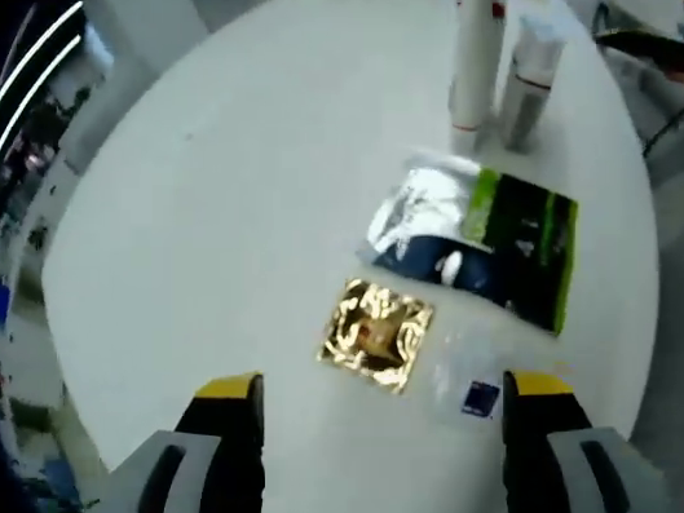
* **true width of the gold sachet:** 2.5 inches
